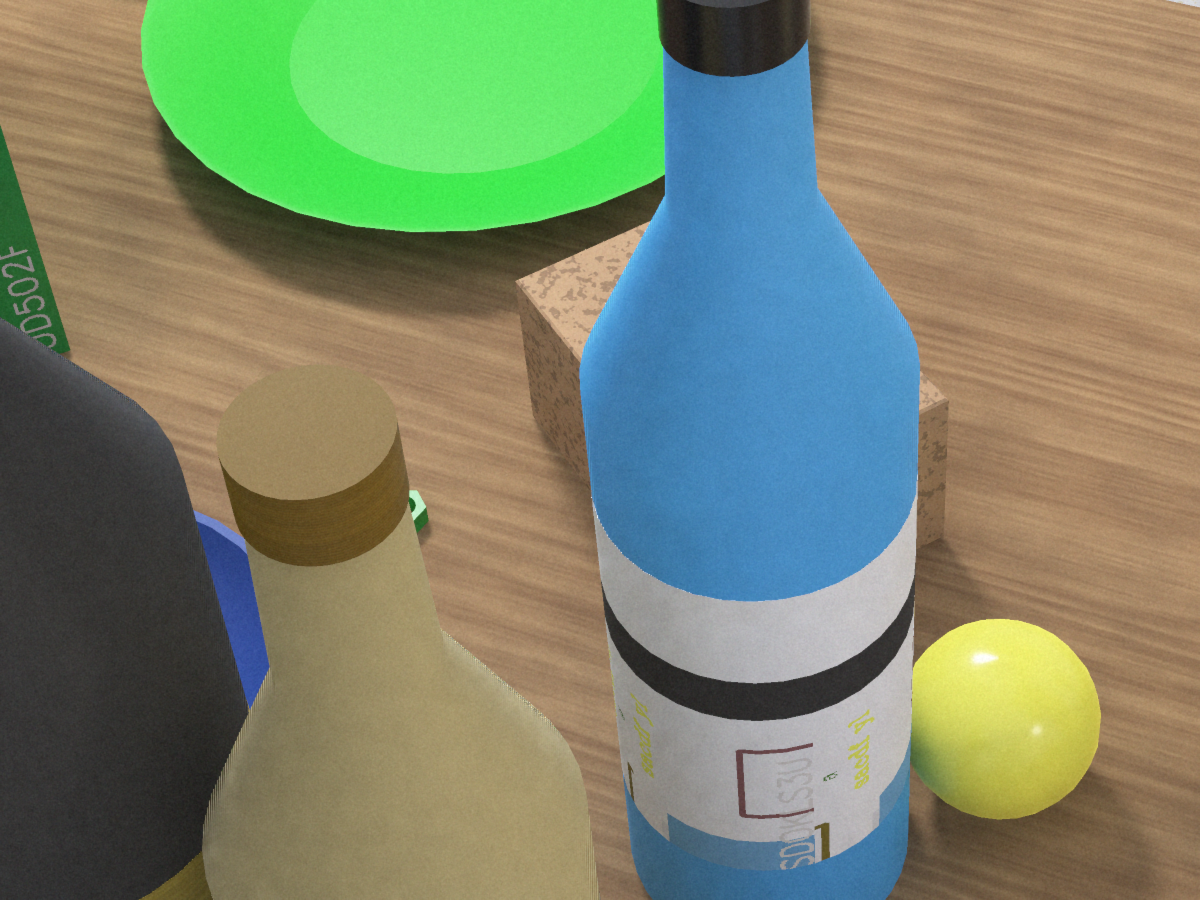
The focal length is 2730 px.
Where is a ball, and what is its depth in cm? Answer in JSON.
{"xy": [1002, 719], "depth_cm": 71.0}
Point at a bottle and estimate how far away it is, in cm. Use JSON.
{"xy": [754, 494], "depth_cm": 58.5}
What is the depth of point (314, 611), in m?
0.463
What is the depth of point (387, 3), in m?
0.992
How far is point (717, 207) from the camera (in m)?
0.554
